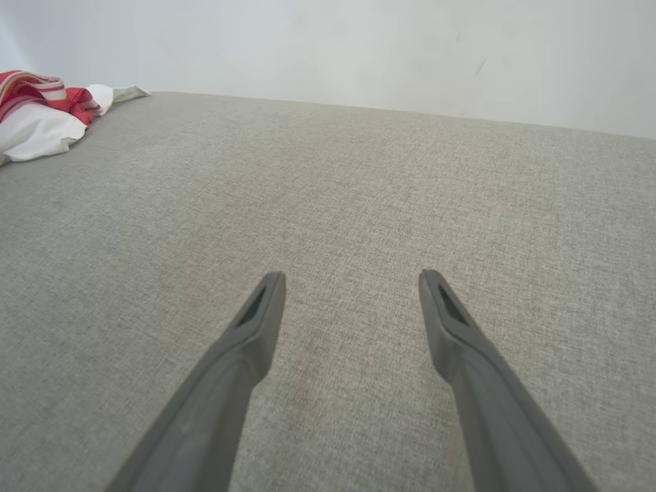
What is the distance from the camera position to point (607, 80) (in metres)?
0.35

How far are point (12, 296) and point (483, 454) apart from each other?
24.3 cm

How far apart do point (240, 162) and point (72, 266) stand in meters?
0.12

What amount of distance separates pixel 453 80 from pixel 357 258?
1.291 feet

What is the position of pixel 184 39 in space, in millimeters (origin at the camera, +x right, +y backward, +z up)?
(-251, -629, 364)

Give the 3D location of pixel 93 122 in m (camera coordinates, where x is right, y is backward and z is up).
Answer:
(-0.257, -0.394, 0.135)

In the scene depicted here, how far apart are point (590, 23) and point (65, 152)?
548 millimetres

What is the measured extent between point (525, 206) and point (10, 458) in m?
0.26

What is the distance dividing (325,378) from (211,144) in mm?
232

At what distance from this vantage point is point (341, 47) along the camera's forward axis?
1.628 feet

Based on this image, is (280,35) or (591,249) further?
(280,35)

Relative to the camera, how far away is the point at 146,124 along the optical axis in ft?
1.16

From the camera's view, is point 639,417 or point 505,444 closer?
point 505,444

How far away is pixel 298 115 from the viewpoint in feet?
1.05

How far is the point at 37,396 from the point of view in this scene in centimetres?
14.3

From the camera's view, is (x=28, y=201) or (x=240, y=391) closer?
(x=240, y=391)

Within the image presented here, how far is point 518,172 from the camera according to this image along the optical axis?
0.659ft

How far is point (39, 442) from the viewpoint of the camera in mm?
129

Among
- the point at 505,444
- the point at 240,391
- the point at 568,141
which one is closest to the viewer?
the point at 505,444

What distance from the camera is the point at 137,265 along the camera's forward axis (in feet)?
0.61

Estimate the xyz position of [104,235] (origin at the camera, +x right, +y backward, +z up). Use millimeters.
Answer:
(-134, -212, 6)

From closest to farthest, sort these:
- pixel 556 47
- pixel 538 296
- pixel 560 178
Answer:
1. pixel 538 296
2. pixel 560 178
3. pixel 556 47

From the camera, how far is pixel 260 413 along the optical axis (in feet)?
0.39
